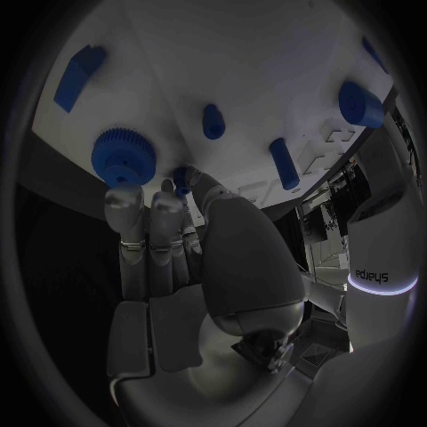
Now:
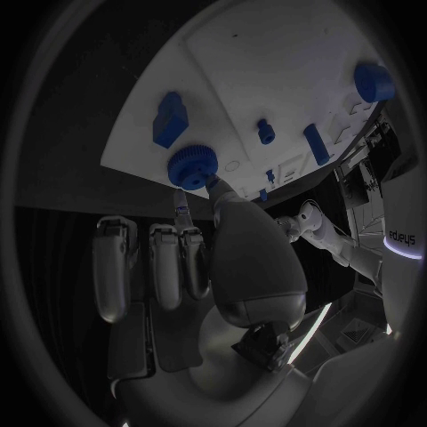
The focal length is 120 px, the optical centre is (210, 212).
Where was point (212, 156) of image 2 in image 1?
[144, 148]
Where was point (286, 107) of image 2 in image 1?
[250, 96]
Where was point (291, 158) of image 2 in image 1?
[252, 183]
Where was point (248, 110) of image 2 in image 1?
[189, 82]
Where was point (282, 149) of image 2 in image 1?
[241, 163]
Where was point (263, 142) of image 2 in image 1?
[208, 135]
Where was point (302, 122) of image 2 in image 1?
[271, 130]
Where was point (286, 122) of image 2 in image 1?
[247, 121]
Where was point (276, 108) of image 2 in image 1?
[233, 93]
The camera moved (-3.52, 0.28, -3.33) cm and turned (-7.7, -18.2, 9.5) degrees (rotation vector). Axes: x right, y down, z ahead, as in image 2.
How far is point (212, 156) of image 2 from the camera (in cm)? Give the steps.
Same point in image 1: (144, 148)
Lens distortion: too large to triangulate
Depth ≈ 12.5 cm
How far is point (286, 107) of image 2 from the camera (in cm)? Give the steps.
Same point in image 1: (250, 96)
Lens distortion: too large to triangulate
Depth ≈ 7.4 cm
